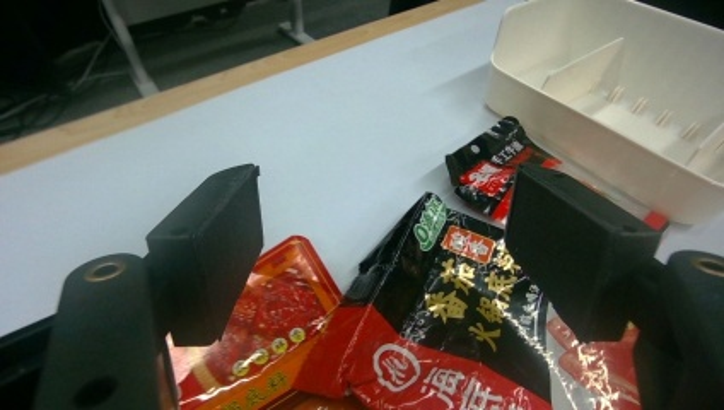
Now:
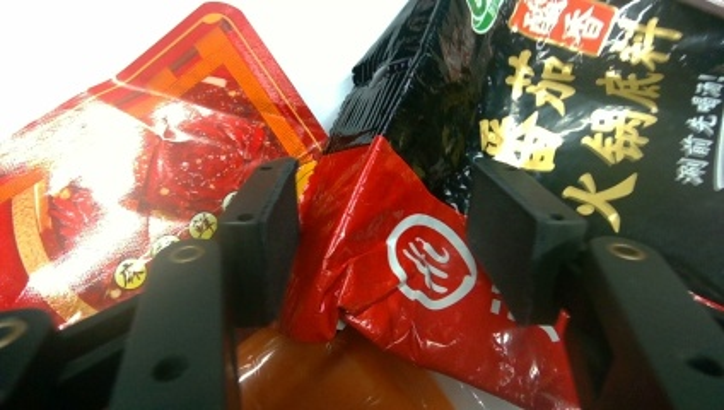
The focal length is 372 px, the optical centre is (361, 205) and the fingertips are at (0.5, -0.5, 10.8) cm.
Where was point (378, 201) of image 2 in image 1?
[369, 335]
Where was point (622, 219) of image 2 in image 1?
[497, 346]
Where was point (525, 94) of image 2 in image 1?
[449, 282]
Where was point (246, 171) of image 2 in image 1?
[302, 317]
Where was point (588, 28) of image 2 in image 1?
[481, 249]
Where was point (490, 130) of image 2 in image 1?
[431, 298]
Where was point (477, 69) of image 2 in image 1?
[424, 268]
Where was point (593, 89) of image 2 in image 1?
[482, 284]
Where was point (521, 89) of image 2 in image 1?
[448, 279]
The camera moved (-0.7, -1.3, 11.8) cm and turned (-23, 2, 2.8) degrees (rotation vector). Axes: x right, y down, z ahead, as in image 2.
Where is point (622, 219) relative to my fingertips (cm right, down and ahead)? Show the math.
Same point in image 1: (497, 346)
Lens distortion: small
Without the rotation = (497, 346) rotated by (23, -2, -2.8) degrees = (477, 184)
Parallax in x = 477 − 622 = -145 px
Pixels from centre = 477 − 361 = 116 px
Depth = (focal length × move right − pixels from centre × move ahead) / parallax = (372 × (-0.7) − 116 × 11.8) / (-145) = (-260.4 − 1368.8) / (-145) = -1629.2 / (-145) = 11.2 cm
Right of the camera = (x − centre x) × depth / focal length = (622 − 361) × 11.2 / 372 = 7.9 cm
Down from the camera = (y − centre y) × depth / focal length = (219 − 205) × 11.2 / 372 = 0.4 cm
Offset = (right, down, depth) − fingertips = (7.9, 0.4, 11.2) − (0.5, -0.5, 10.8) = (7.4, 0.9, 0.4) cm
Would the fingertips close on that exact spot? no
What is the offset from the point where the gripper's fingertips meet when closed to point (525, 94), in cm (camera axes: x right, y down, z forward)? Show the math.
Same point in image 1: (449, 282)
Lens distortion: small
Without the rotation = (449, 282) rotated by (23, -2, -2.8) degrees = (435, 127)
Parallax in x = 435 − 525 = -90 px
Pixels from centre = 435 − 361 = 74 px
Depth = (focal length × move right − pixels from centre × move ahead) / parallax = (372 × (-0.7) − 74 × 11.8) / (-90) = (-260.4 − 873.2) / (-90) = -1133.6 / (-90) = 12.6 cm
Right of the camera = (x − centre x) × depth / focal length = (525 − 361) × 12.6 / 372 = 5.6 cm
Down from the camera = (y − centre y) × depth / focal length = (94 − 205) × 12.6 / 372 = -3.8 cm
Offset = (right, down, depth) − fingertips = (5.6, -3.8, 12.6) − (0.5, -0.5, 10.8) = (5.1, -3.3, 1.8) cm
Would the fingertips close on that exact spot? no
